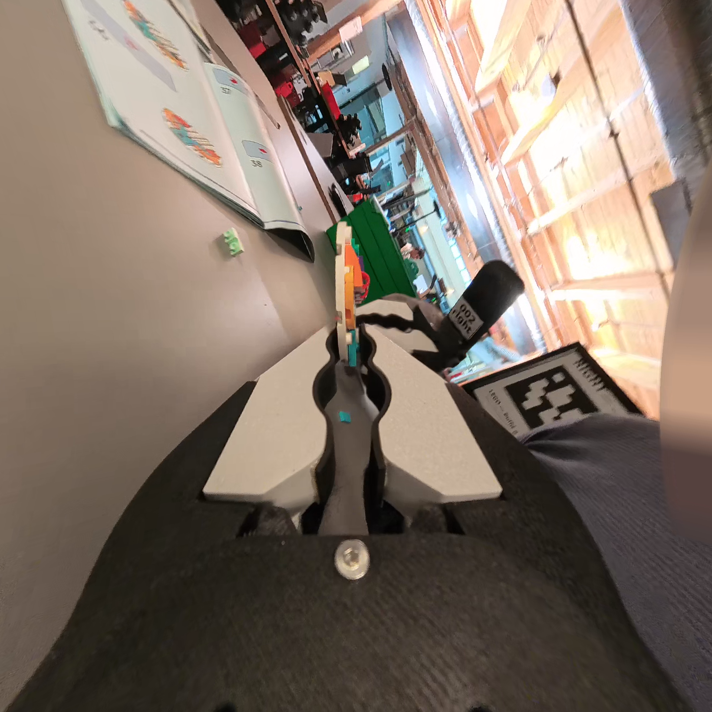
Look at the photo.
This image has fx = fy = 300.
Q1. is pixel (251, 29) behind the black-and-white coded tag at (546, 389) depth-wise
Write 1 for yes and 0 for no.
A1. 1

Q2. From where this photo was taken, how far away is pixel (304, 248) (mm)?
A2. 363

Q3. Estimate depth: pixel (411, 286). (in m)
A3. 0.509

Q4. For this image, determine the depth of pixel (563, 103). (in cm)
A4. 367.1

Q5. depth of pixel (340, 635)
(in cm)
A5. 4.2

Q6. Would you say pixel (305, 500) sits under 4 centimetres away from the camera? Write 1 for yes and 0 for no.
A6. 0

